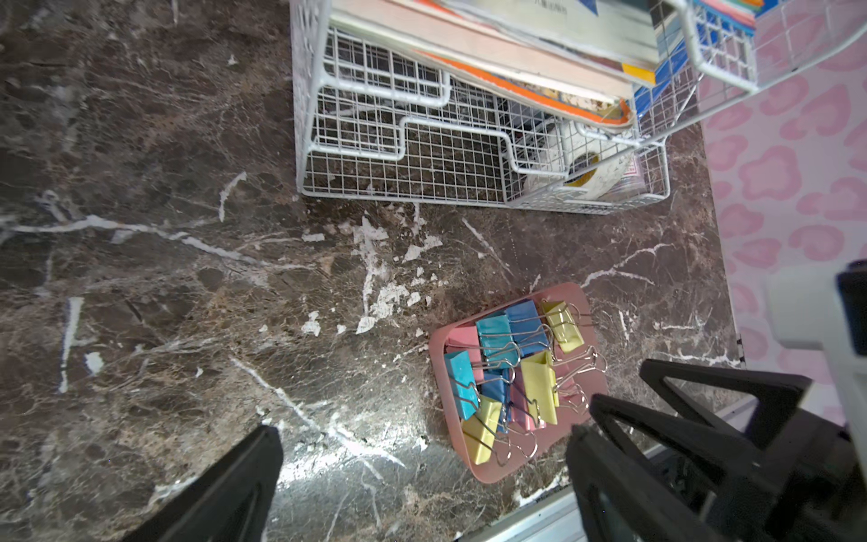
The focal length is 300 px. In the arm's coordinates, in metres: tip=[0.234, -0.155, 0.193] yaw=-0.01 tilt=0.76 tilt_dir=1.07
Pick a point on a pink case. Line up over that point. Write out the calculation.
Pink case: at (567, 292)
Going straight down, the gripper lands at: (336, 373)
Gap right in the image: about 0.264 m
Gap up in the image: about 0.076 m
Image right, in the arm's axes = (cos(yaw), sin(yaw)) = (cos(-0.01), sin(-0.01)) = (1.000, -0.010)
Image up, in the arm's axes = (-sin(yaw), cos(yaw)) = (0.010, 1.000)
Move = gap right * image right + gap up * image up = 0.264 * (1.000, -0.010) + 0.076 * (0.010, 1.000) = (0.265, 0.073) m
Target = tip + move = (0.234, -0.155) + (0.265, 0.073) = (0.499, -0.082) m
Distance to move = sqrt(0.265^2 + 0.073^2) = 0.275 m
Lined up before the move (within 0.02 m)? 0.275 >= 0.02, so no
